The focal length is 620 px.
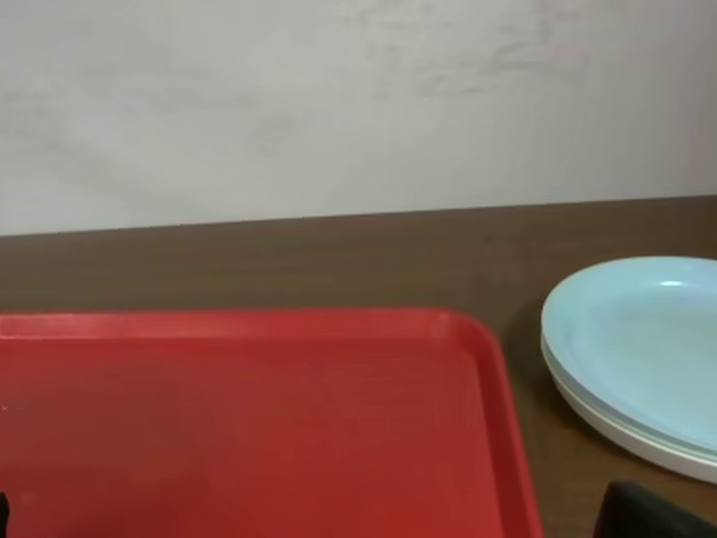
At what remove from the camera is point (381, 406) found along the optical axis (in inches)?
14.43

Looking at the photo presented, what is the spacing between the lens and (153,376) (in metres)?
0.402

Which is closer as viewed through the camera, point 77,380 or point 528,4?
point 77,380

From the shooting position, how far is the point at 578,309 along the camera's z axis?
420 mm

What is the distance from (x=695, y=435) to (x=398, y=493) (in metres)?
0.155

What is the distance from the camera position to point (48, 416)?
0.368 m

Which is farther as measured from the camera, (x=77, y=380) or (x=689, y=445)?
(x=77, y=380)

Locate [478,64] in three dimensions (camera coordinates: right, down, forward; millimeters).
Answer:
(103, -177, 553)

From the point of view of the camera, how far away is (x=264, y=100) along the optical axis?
0.570 meters

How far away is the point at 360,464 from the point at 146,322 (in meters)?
0.207

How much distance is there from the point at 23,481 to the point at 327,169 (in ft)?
1.258

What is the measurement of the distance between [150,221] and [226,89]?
6.50 inches

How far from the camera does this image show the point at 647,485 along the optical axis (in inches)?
12.28

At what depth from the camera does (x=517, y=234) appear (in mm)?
561

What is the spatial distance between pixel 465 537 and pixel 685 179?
17.69 inches

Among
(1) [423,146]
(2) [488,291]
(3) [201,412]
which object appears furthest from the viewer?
(1) [423,146]

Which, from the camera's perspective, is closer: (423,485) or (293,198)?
(423,485)

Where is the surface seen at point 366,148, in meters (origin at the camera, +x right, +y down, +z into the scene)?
(0.006, -0.113, 0.591)

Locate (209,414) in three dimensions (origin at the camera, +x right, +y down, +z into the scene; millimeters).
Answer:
(-90, 88, 365)

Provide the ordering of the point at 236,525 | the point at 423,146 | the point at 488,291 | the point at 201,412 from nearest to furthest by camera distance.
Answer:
the point at 236,525
the point at 201,412
the point at 488,291
the point at 423,146

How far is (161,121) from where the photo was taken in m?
0.582

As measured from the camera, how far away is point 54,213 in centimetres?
63.1

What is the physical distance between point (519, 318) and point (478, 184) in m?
0.198
